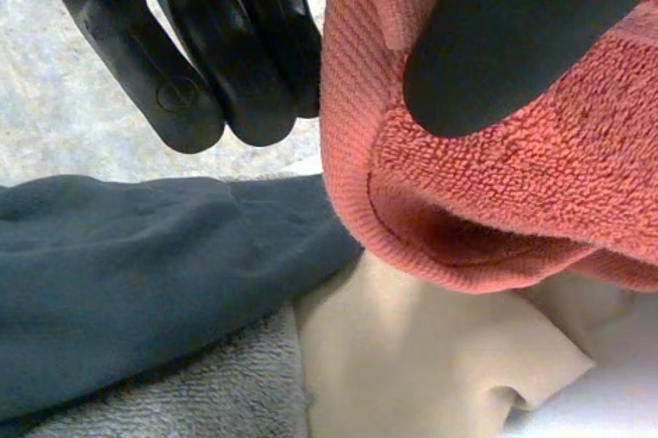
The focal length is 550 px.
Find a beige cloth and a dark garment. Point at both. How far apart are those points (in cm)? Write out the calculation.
Beige cloth: pixel (419, 370), depth ≈ 21.1 cm
Dark garment: pixel (27, 297), depth ≈ 20.5 cm
Difference across the image ≈ 15.1 cm
Depth difference = 21.1 - 20.5 = 0.6 cm
Total distance = √(difference across the image² + depth difference²) = √(15.1² + 0.6²) = 15.1 cm
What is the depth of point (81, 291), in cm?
21.0
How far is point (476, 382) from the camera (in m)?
0.198
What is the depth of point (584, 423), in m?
0.216
